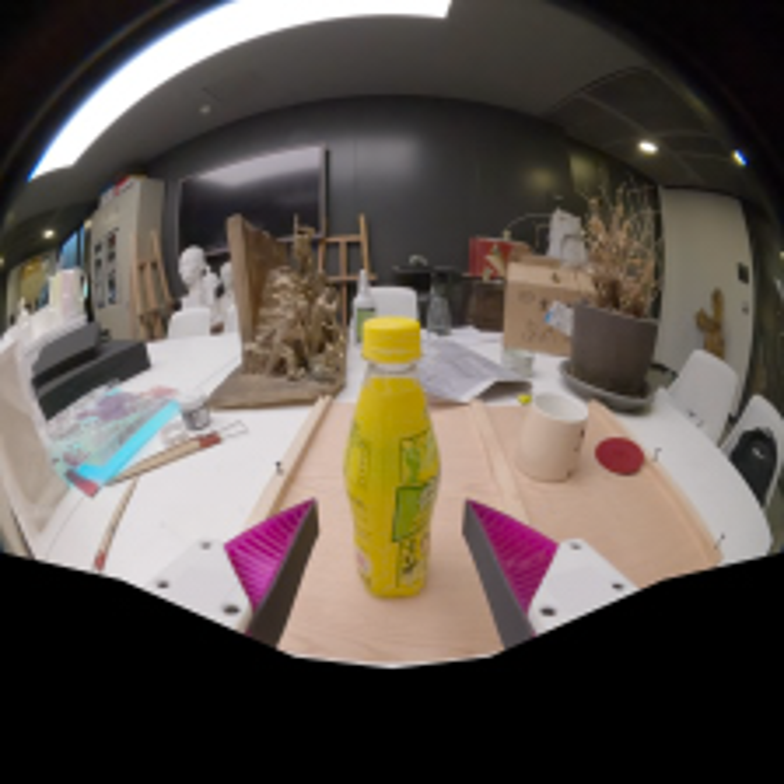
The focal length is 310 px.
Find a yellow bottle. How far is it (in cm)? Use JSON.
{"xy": [390, 463], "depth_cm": 16.3}
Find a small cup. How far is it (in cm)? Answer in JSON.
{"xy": [551, 435], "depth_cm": 33.4}
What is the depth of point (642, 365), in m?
0.491
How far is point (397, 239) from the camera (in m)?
2.323
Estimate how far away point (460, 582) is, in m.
0.235
